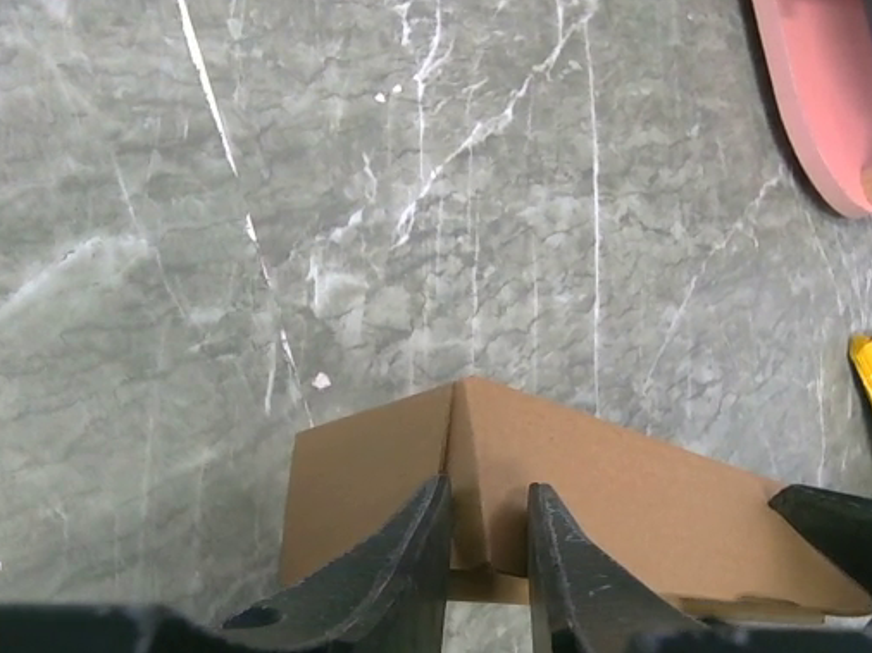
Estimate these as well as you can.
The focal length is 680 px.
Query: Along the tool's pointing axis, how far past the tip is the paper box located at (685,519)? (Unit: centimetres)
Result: 1.9
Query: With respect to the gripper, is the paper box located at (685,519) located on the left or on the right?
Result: right
